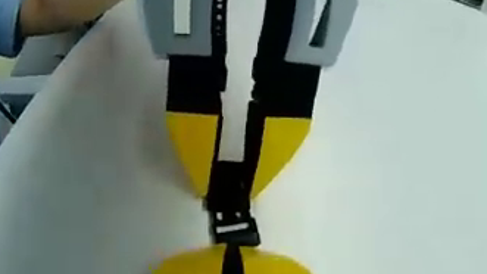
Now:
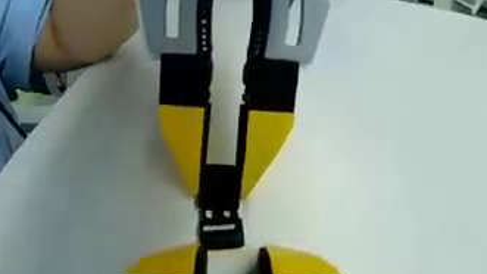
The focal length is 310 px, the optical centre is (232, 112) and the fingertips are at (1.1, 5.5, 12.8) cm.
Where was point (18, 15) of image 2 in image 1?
out of view
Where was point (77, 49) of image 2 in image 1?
[63, 12]
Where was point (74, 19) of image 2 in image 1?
out of view
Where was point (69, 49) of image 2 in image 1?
[55, 12]
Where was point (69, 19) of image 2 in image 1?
out of view
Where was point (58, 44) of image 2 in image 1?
[42, 7]
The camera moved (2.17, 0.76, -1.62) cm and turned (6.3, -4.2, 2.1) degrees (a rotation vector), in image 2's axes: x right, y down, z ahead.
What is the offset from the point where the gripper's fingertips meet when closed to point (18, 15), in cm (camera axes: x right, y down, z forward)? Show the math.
Match in image 1: out of view, so can't triangulate
Estimated depth ≈ 21.5 cm
Right of the camera ≈ -18.8 cm
Down from the camera ≈ -8.5 cm
From the fingertips = (right, down, depth) - fingertips = (-18.8, -8.5, 21.5) - (1.1, 5.5, 12.8) = (-19.9, -14.0, 8.7) cm
Between the fingers? no
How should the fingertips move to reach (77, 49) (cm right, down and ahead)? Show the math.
Match in image 1: (63, 12)
Lens distortion: too large to triangulate
Estimated depth ≈ 24.5 cm
Right of the camera ≈ -13.7 cm
Down from the camera ≈ -5.6 cm
From the fingertips = (right, down, depth) - fingertips = (-13.7, -5.6, 24.5) - (1.1, 5.5, 12.8) = (-14.8, -11.1, 11.7) cm
Between the fingers? no
